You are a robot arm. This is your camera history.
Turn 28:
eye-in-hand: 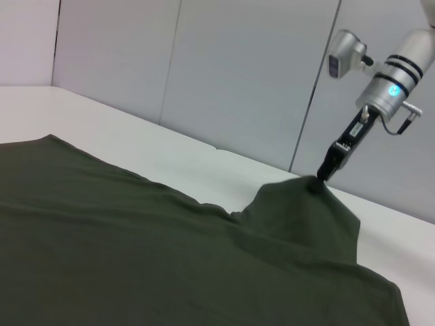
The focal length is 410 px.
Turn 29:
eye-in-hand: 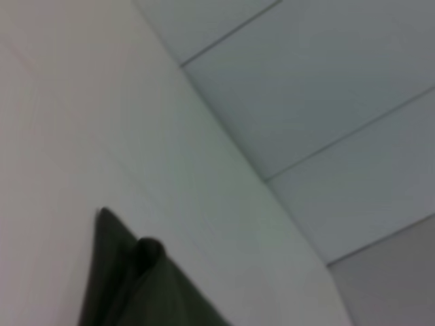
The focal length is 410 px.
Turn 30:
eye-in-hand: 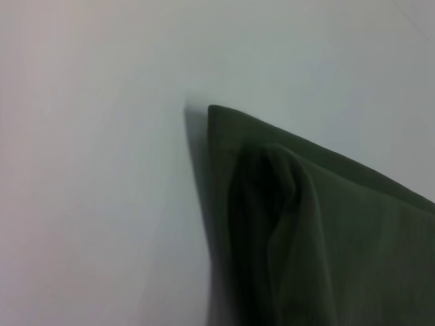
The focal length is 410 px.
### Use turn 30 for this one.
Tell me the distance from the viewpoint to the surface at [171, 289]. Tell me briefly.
Depth: 6.8 in.

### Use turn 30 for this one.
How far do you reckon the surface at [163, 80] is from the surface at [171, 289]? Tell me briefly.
They're about 3.8 in apart.

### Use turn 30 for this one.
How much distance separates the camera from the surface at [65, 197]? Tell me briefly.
6.0 in.

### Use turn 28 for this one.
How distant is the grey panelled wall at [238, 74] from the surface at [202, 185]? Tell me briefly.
That's roughly 13.1 in.

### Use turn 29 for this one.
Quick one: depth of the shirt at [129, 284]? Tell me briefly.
11.7 in or so.

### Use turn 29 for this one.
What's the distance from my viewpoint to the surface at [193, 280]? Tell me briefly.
It's roughly 15.5 in from the lens.

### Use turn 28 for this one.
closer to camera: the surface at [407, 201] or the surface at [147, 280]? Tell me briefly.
The surface at [147, 280] is closer to the camera.

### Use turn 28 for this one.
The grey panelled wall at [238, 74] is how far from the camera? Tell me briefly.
Maybe 37.5 in.

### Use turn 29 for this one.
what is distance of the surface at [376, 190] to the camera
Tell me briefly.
The camera is 43.7 in from the surface at [376, 190].

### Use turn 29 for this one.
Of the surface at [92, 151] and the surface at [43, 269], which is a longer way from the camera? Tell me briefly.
That would be the surface at [92, 151].

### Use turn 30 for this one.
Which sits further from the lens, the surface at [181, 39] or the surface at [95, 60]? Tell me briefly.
The more distant is the surface at [181, 39].

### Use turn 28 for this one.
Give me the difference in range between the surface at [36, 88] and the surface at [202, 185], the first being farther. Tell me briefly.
Depth difference is 16.0 in.

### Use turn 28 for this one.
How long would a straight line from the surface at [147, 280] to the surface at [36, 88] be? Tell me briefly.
About 34.8 in, straight-line.

